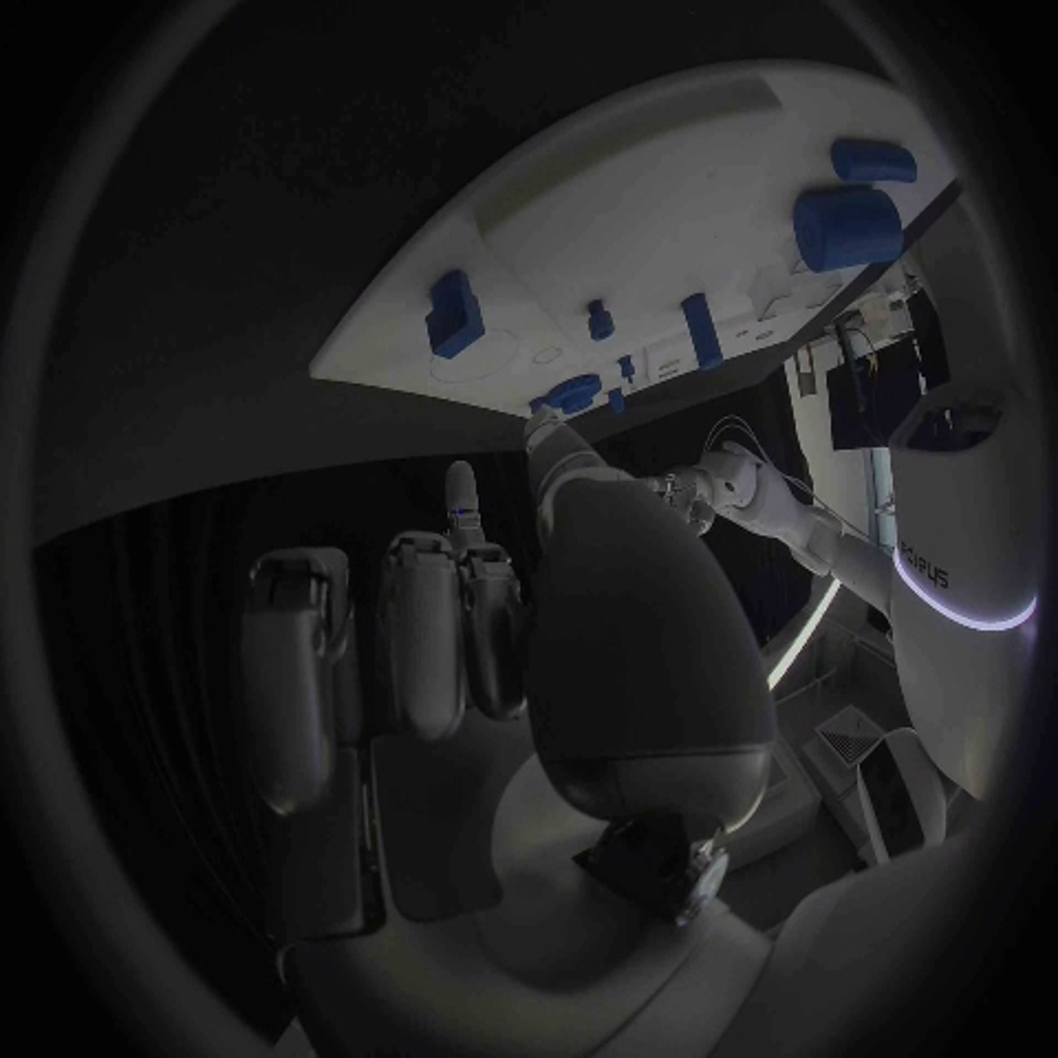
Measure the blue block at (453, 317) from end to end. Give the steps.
Actual size ~ 3.2 cm
Edges: (445, 275), (460, 351)
Apparent size = sqrt((460 - 445)**2 + (351 - 275)**2) = 77 px
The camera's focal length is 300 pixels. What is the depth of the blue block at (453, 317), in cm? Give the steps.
Depth = focal length * actual size / apparent size = 300 * 3.2 / 77 = 12.5 cm
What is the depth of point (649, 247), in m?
0.108
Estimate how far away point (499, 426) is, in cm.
41.7
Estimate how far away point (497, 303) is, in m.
0.148
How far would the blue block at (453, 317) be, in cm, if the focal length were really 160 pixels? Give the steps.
Depth = focal length * actual size / apparent size = 160 * 3.2 / 77 = 6.6 cm
